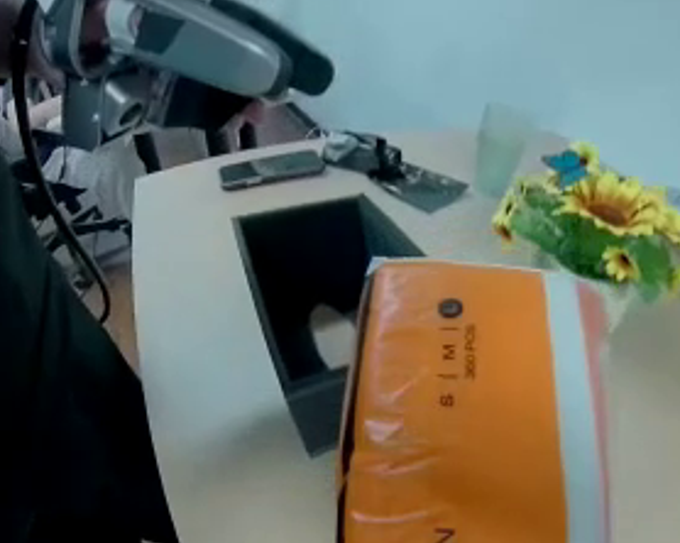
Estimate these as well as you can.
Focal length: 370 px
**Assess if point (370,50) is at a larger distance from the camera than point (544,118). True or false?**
true

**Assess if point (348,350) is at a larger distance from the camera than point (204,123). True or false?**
true

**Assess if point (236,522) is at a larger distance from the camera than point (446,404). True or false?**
true

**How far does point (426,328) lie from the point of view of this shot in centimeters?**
approx. 10.4 cm

